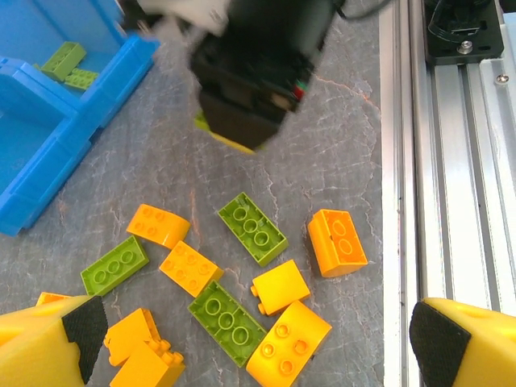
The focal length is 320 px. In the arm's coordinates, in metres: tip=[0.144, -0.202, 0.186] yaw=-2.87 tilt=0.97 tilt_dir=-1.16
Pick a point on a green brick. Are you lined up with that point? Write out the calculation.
Green brick: pixel (230, 324)
Where the gripper would land if lowered vertically: (304, 343)
Gap right in the picture ≈ -0.062 m
Gap up in the picture ≈ 0.017 m
Picture right, in the arm's axes = (cos(yaw), sin(yaw)) = (cos(-2.87), sin(-2.87)) = (-0.963, -0.268)
Picture up, in the arm's axes = (-sin(yaw), cos(yaw)) = (0.268, -0.963)
Move = gap right × picture right + gap up × picture up = -0.062 × (-0.963, -0.268) + 0.017 × (0.268, -0.963) = (0.064, 0.000) m
Target = tip + move = (0.144, -0.202) + (0.064, 0.000) = (0.208, -0.202) m
Length of the move = √(0.064² + 0.000²) = 0.064 m
Lined up (within 0.02 m)? 0.064 ≥ 0.02, so no
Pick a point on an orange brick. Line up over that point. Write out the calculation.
Orange brick: pixel (160, 226)
Where the gripper would land if lowered vertically: (304, 343)
Gap right in the picture ≈ -0.133 m
Gap up in the picture ≈ 0.108 m
Picture right, in the arm's axes = (cos(yaw), sin(yaw)) = (cos(-2.87), sin(-2.87)) = (-0.963, -0.268)
Picture up, in the arm's axes = (-sin(yaw), cos(yaw)) = (0.268, -0.963)
Move = gap right × picture right + gap up × picture up = -0.133 × (-0.963, -0.268) + 0.108 × (0.268, -0.963) = (0.157, -0.068) m
Target = tip + move = (0.144, -0.202) + (0.157, -0.068) = (0.301, -0.270) m
Length of the move = √(0.157² + (-0.068)²) = 0.171 m
Lined up before moving (within 0.02 m)? 0.171 ≥ 0.02, so no
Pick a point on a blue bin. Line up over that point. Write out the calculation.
Blue bin: pixel (51, 120)
Where the gripper would land if lowered vertically: (304, 343)
Gap right in the picture ≈ -0.298 m
Gap up in the picture ≈ 0.261 m
Picture right, in the arm's axes = (cos(yaw), sin(yaw)) = (cos(-2.87), sin(-2.87)) = (-0.963, -0.268)
Picture up, in the arm's axes = (-sin(yaw), cos(yaw)) = (0.268, -0.963)
Move = gap right × picture right + gap up × picture up = -0.298 × (-0.963, -0.268) + 0.261 × (0.268, -0.963) = (0.357, -0.171) m
Target = tip + move = (0.144, -0.202) + (0.357, -0.171) = (0.501, -0.373) m
Length of the move = √(0.357² + (-0.171)²) = 0.396 m
Lined up before moving (within 0.02 m)? 0.396 ≥ 0.02, so no
